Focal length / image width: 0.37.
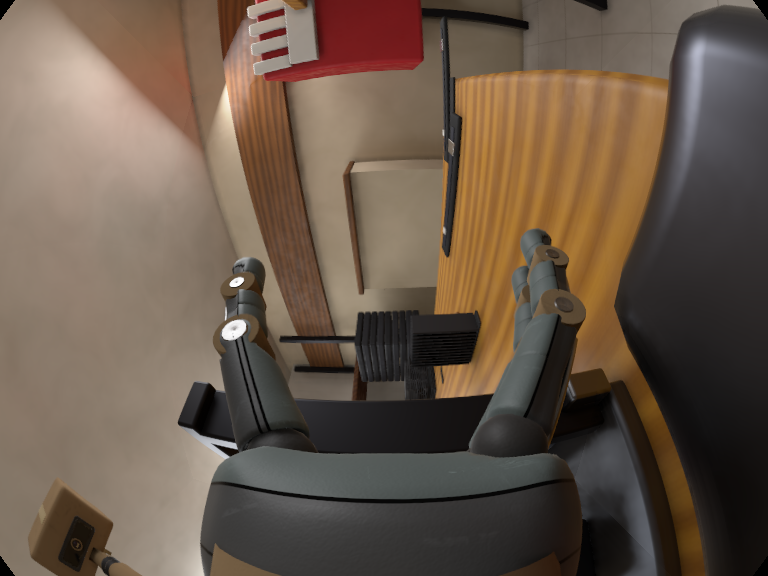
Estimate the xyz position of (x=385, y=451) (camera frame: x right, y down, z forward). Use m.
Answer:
(0.001, 0.095, 0.146)

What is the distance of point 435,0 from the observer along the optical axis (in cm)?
104.9

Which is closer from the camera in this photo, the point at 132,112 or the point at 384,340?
the point at 132,112

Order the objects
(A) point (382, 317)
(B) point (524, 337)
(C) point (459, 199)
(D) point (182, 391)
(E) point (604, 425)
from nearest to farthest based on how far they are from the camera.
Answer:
(B) point (524, 337) < (E) point (604, 425) < (C) point (459, 199) < (D) point (182, 391) < (A) point (382, 317)

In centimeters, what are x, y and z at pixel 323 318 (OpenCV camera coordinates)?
(-57.7, 29.1, 264.1)

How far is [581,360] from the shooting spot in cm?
20.0

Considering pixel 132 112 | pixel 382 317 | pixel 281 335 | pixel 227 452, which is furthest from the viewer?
pixel 281 335

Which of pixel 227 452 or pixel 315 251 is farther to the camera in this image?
pixel 315 251

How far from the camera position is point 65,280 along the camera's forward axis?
25.55 inches

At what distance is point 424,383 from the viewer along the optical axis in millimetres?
1209

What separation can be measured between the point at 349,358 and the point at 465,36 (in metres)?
3.194

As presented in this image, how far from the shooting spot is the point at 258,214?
1.950 metres

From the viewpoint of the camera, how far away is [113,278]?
0.953 metres

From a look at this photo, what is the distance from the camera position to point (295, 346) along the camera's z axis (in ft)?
9.985

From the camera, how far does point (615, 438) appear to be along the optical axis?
0.403 feet

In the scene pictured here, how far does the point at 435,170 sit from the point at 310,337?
1935 mm

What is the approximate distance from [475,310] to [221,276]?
2.100 metres

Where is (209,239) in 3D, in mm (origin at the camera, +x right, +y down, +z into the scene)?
(-1328, -369, 1844)

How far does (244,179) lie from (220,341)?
2183mm

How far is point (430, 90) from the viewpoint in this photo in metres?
1.458

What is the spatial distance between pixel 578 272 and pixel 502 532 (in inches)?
9.60

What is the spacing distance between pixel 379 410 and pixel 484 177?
16.84 inches
